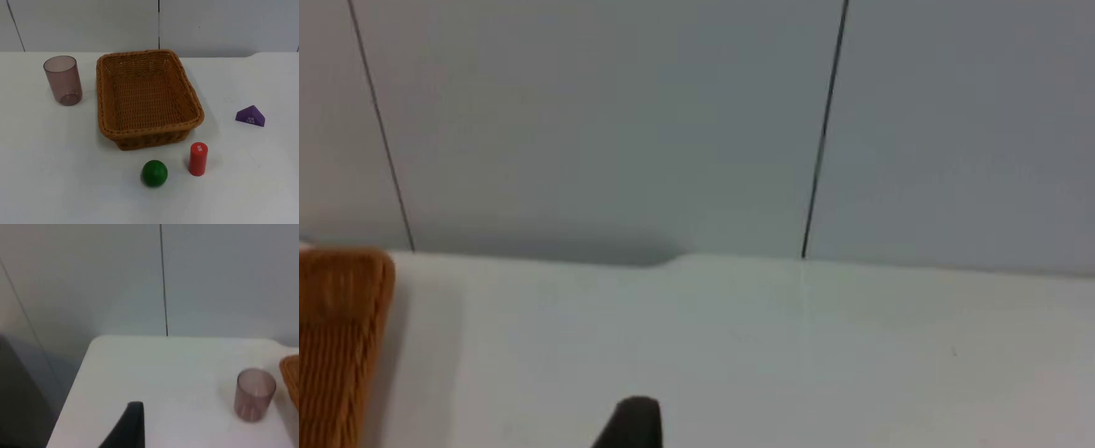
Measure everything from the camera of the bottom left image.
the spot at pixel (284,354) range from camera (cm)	71.0
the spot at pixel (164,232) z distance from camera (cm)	59.2
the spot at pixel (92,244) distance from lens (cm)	62.7
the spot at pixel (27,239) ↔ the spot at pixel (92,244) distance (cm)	14.8
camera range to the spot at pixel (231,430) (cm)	57.1
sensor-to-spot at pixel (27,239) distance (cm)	63.7
